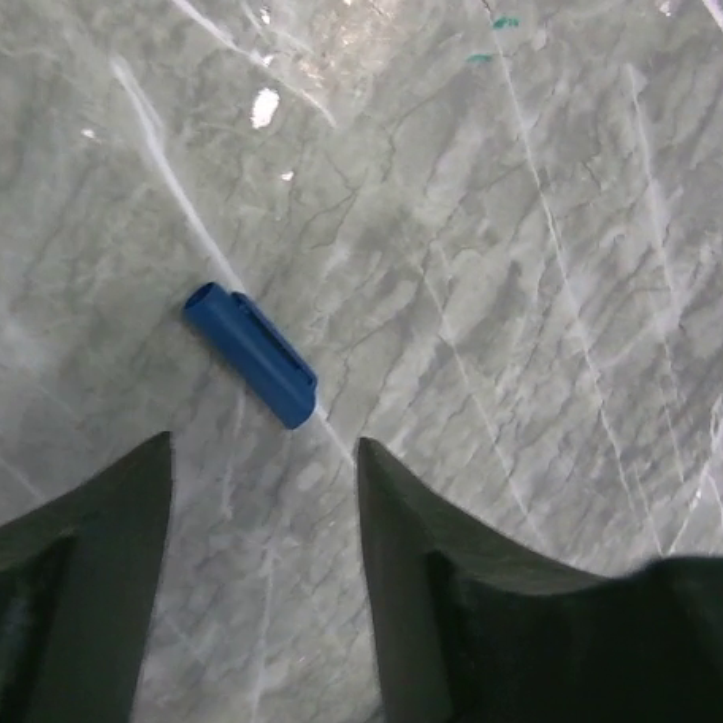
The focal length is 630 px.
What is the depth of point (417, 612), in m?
0.077
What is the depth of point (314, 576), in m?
0.195
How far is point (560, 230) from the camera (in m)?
0.162
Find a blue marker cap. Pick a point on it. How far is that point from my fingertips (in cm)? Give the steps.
Where the fingertips would meet: pixel (260, 454), depth ≈ 14.9 cm
Blue marker cap: pixel (230, 321), depth ≈ 14.8 cm
Ahead = object depth − fingertip depth = 14.8 − 14.9 = -0.1 cm
Right of the fingertips ≈ -0.7 cm
Down from the fingertips ≈ -3.2 cm
Straight-line distance = √(ahead² + right² + down²) = √((-0.1)² + (-0.7)² + (-3.2)²) = 3.3 cm
